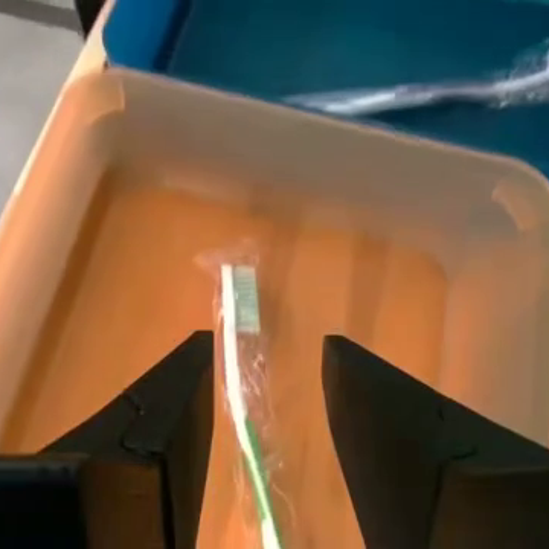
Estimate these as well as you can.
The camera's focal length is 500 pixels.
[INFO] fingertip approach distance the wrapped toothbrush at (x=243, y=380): 0.08 metres
